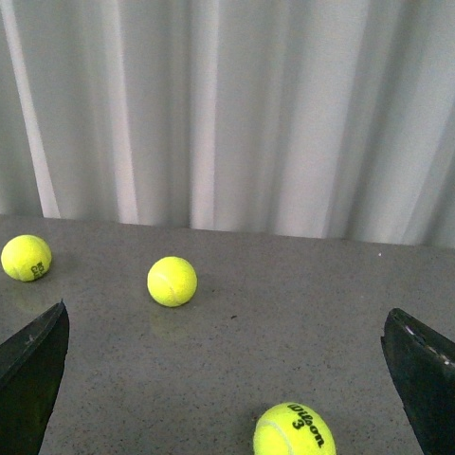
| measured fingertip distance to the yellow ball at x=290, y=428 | 265 millimeters. |
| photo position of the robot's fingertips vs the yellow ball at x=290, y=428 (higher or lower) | Higher. |
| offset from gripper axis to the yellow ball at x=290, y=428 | Right 76 millimeters / down 228 millimeters. |
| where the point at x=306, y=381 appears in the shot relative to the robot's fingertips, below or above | Below. |
